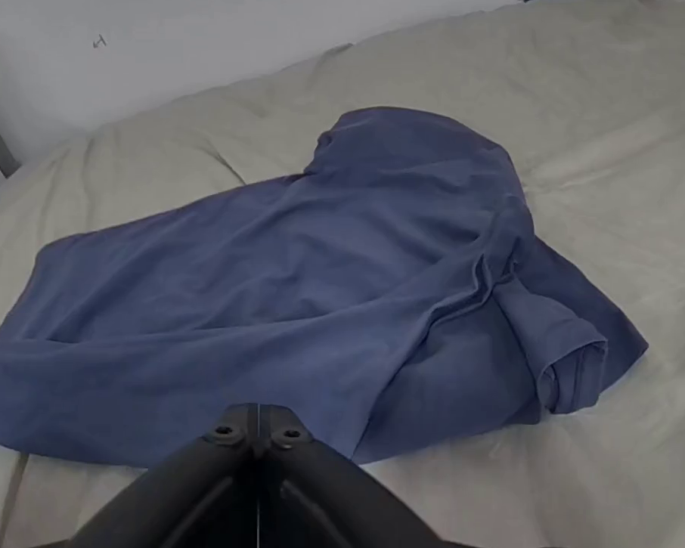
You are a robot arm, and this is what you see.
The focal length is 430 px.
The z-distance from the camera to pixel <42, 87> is 1096 millimeters.
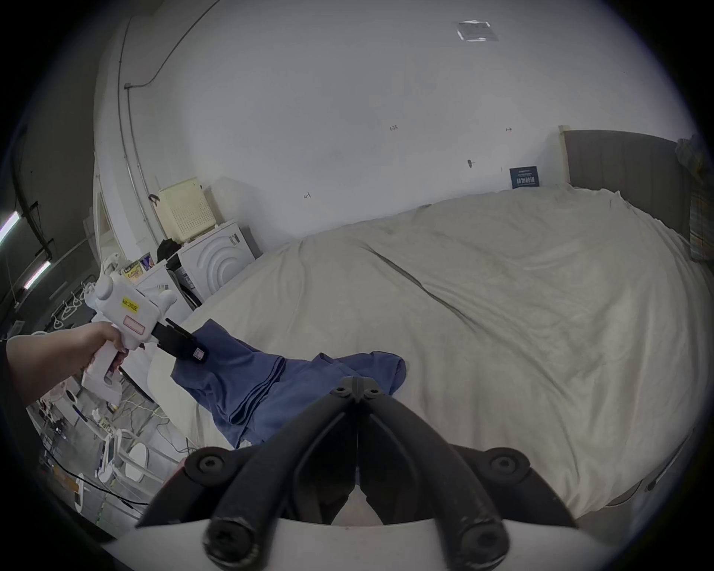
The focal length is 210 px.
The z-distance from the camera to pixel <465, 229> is 582 millimeters.
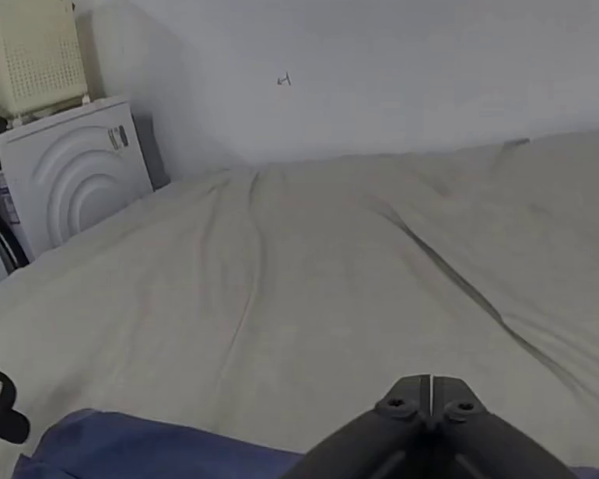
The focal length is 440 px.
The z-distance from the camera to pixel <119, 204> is 1485 millimeters.
